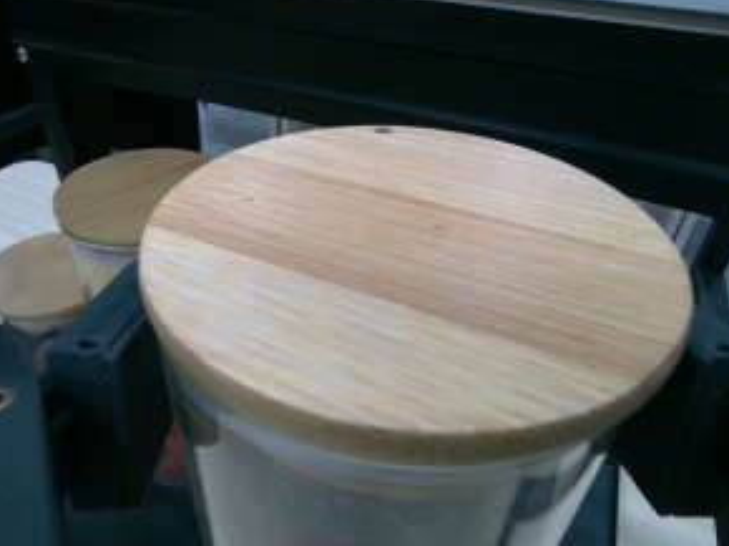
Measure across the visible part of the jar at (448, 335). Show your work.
Actual size ≈ 5.7 cm
Endpoints: (159, 335), (687, 335)
Size in the image = 687 − 159 = 528 px
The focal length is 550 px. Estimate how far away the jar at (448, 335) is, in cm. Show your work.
Distance = focal length × actual size ÷ size in the image = 550 × 5.7 ÷ 528 = 5.9 cm
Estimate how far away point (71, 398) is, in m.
0.070
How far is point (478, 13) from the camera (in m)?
0.213
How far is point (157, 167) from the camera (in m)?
0.225
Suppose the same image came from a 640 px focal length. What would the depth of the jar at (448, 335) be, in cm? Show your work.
Distance = focal length × actual size ÷ size in the image = 640 × 5.7 ÷ 528 = 6.9 cm
